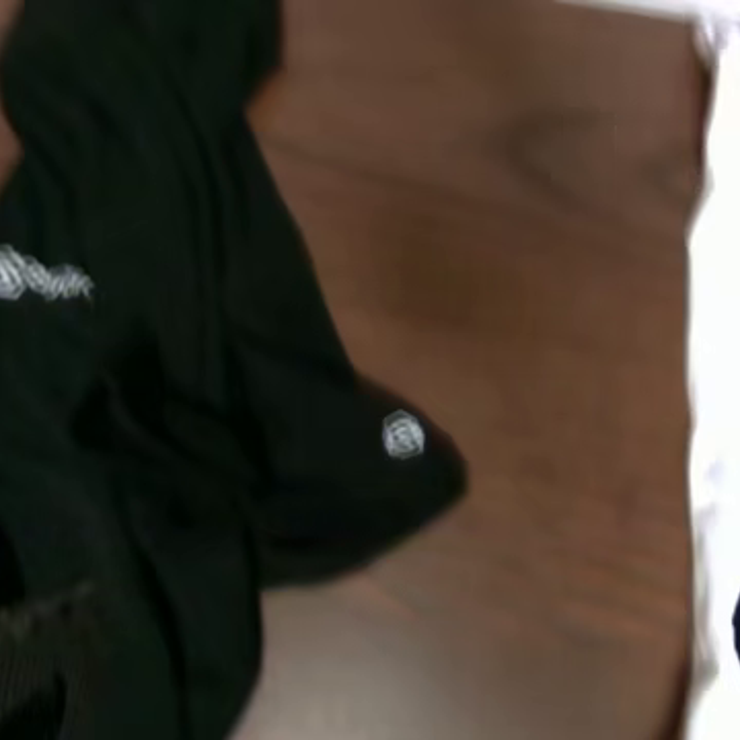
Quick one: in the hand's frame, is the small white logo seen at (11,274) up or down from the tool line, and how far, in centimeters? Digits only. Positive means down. 3.2
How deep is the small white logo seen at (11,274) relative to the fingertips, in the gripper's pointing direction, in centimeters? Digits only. 25.3
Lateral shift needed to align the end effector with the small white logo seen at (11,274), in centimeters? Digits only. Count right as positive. -21.0
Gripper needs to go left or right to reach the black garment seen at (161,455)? left
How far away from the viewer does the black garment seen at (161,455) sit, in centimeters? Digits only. 29.4
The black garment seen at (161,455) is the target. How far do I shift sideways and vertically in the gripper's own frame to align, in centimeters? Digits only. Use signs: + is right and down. -11.5, 9.1
